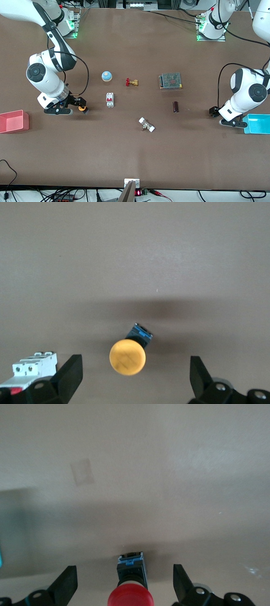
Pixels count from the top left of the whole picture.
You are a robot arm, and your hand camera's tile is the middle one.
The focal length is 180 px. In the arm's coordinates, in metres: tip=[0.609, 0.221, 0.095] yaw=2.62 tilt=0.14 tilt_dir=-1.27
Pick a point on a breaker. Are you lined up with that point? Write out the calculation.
Breaker: at (31, 366)
Where the gripper would land: (142, 349)
Error right in the image ≈ -0.154 m
Error up in the image ≈ -0.037 m
Image right, in the arm's axes = (cos(yaw), sin(yaw)) = (cos(2.62), sin(2.62)) = (-0.867, 0.498)
Image up, in the arm's axes = (-sin(yaw), cos(yaw)) = (-0.498, -0.867)
Move = error right × image right + error up × image up = -0.154 × (-0.867, 0.498) + (-0.037) × (-0.498, -0.867) = (0.152, -0.045) m
New position = tip + move = (0.609, 0.221) + (0.152, -0.045) = (0.761, 0.176) m
Distance to move = √(0.152² + (-0.045)²) = 0.159 m
Lined up (within 0.02 m)? 0.159 ≥ 0.02, so no
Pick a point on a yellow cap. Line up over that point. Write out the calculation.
Yellow cap: at (127, 356)
Where the gripper would land: (142, 349)
Error right in the image ≈ -0.016 m
Error up in the image ≈ -0.007 m
Image right, in the arm's axes = (cos(yaw), sin(yaw)) = (cos(2.62), sin(2.62)) = (-0.867, 0.498)
Image up, in the arm's axes = (-sin(yaw), cos(yaw)) = (-0.498, -0.867)
Move = error right × image right + error up × image up = -0.016 × (-0.867, 0.498) + (-0.007) × (-0.498, -0.867) = (0.017, -0.002) m
New position = tip + move = (0.609, 0.221) + (0.017, -0.002) = (0.626, 0.219) m
Distance to move = √(0.017² + (-0.002)²) = 0.017 m
Lined up before moving (within 0.02 m)? 0.017 < 0.02, so yes
